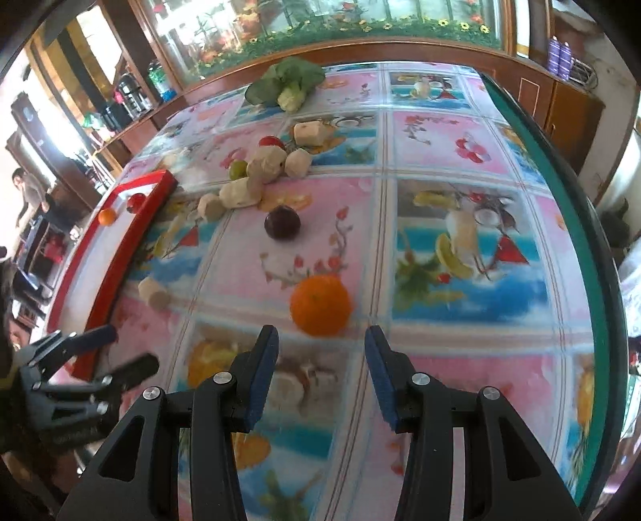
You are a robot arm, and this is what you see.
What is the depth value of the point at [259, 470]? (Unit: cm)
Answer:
11.0 cm
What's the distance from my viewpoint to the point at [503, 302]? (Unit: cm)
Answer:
12.9 cm
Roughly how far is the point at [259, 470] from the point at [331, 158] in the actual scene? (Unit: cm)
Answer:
27.4 cm
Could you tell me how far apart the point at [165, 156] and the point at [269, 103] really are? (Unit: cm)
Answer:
22.8 cm
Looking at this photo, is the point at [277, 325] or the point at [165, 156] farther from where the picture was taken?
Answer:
The point at [165, 156]
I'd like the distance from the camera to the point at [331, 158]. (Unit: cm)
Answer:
23.7 cm
